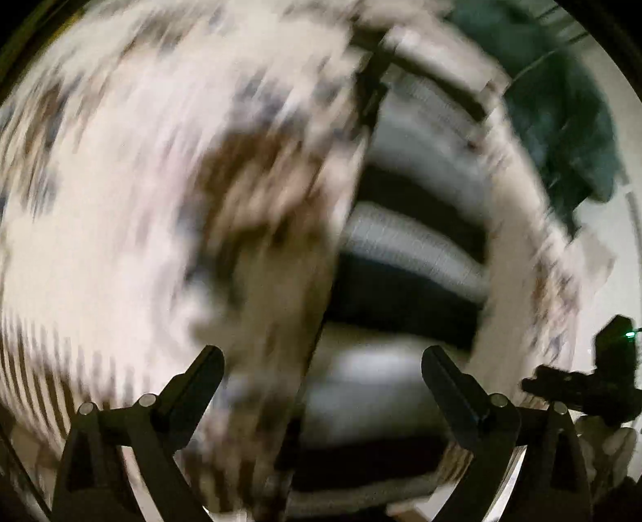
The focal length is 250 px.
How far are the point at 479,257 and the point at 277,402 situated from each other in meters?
0.351

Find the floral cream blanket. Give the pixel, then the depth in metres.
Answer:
[115, 201], 0.207 metres

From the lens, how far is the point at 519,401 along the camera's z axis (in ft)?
1.188

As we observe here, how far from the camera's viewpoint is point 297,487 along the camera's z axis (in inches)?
8.06

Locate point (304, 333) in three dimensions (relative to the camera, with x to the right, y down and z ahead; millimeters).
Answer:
(-16, 71, 242)

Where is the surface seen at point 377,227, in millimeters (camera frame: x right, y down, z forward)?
(65, -39, 283)

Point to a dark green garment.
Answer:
[565, 119]

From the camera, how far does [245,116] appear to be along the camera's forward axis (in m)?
0.253

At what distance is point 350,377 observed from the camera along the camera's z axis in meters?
0.246

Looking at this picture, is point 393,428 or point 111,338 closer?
point 111,338

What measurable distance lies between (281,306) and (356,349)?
9.2 centimetres

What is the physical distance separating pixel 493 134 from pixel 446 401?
60.7 cm

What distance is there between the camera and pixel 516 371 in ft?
1.176

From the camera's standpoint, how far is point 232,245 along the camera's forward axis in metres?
0.236

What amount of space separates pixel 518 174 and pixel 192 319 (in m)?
0.699

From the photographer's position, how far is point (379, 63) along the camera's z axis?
0.328 metres

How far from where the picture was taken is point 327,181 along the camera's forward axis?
0.906 feet

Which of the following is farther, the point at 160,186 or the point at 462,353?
the point at 462,353
